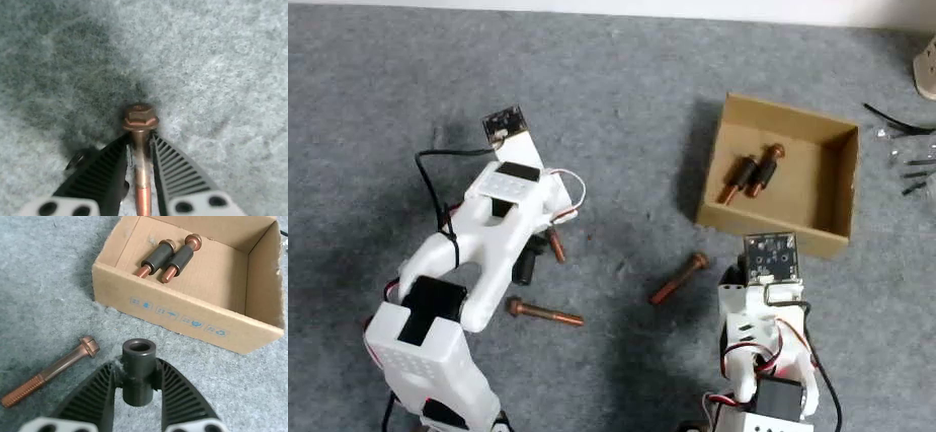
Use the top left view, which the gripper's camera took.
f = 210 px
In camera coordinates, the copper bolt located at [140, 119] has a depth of 102 millimetres.
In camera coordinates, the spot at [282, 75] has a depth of 120 millimetres.
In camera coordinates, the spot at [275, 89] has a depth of 121 millimetres.
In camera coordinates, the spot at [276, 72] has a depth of 119 millimetres.
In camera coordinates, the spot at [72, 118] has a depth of 112 millimetres.
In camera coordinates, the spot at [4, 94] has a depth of 105 millimetres.
